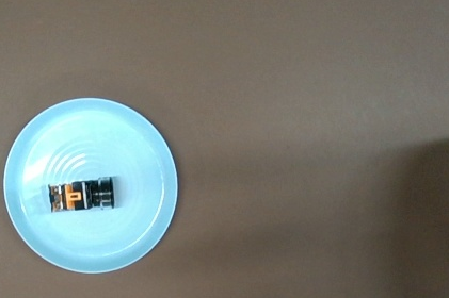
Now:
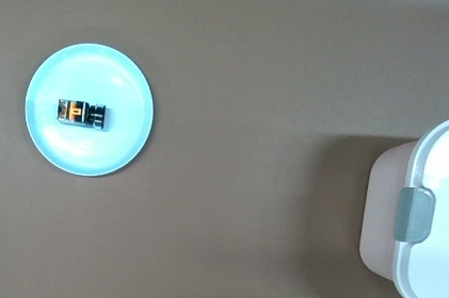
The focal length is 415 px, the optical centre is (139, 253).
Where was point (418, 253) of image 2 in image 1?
out of view
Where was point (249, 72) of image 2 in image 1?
[292, 87]
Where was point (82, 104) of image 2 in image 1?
[81, 185]
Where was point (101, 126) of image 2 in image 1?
[112, 204]
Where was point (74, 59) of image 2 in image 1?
[55, 123]
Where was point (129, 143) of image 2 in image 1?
[152, 216]
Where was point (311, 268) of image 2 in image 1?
out of view
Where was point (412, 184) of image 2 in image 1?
out of view
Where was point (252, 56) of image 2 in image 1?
[292, 65]
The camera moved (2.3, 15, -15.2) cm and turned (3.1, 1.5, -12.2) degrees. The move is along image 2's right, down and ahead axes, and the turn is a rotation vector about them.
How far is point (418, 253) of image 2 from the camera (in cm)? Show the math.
In image 1: out of view, so can't triangulate
Estimated depth: about 49.6 cm
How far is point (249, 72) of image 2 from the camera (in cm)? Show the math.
In image 1: (292, 87)
Lens distortion: small
Corrected for the turn = (292, 87) rotated by (-3.1, -1.5, 12.2) degrees = (306, 148)
Disparity in y = 148 - 72 = 76 px
Pixels from centre = 148 - 253 = -105 px
Depth = (focal length * move down - pixels from centre * move ahead) / disparity = (415 * 15 - (-105) * (-15.2)) / 76 = (6225 - 1596) / 76 = 4629 / 76 = 60.9 cm
